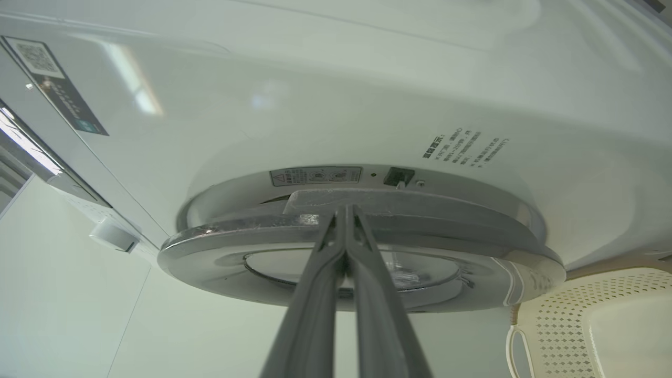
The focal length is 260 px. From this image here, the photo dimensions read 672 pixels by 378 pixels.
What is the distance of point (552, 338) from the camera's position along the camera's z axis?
42.0 centimetres

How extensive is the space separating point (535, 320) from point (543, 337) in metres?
0.032

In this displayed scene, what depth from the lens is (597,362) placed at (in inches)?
15.77

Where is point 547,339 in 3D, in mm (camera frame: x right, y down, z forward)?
(361, 226, 420)

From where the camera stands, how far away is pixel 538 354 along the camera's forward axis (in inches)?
16.35

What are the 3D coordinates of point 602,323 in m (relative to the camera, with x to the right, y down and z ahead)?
(0.440, 0.190, 0.397)

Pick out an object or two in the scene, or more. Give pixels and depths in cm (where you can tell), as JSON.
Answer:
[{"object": "basket", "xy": [578, 314], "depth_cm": 40.2}, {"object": "washing machine door", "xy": [220, 246]}]

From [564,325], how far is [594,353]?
0.069 metres

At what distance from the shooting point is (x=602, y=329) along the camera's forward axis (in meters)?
0.401

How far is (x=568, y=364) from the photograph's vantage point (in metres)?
0.408

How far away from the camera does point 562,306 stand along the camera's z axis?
1.319 feet

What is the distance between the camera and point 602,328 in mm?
401

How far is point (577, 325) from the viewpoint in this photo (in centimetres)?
41.5
